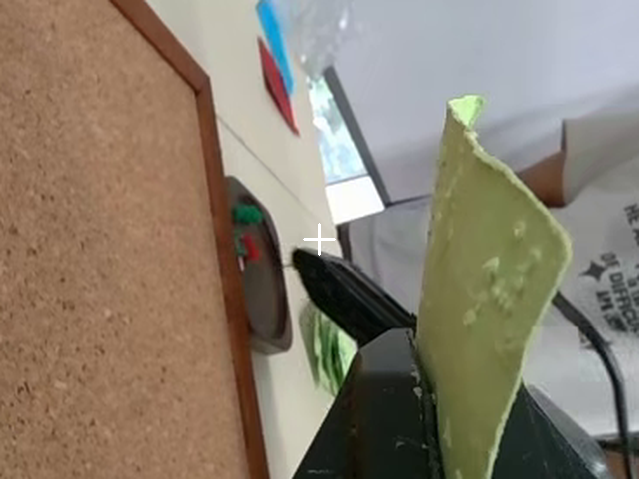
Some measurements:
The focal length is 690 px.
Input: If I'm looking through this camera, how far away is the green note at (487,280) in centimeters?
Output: 6.5
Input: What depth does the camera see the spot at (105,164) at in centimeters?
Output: 23.5
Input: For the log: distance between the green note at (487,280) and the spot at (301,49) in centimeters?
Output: 58.5
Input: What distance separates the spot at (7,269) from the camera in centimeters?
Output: 17.2
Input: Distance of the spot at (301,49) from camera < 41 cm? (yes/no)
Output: No
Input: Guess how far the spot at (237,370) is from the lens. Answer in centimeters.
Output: 30.6
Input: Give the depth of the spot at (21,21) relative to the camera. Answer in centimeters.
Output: 20.6
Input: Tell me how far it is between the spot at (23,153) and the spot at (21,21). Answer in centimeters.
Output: 4.3
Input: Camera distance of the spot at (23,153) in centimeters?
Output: 19.1
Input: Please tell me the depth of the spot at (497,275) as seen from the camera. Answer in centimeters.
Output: 6.4
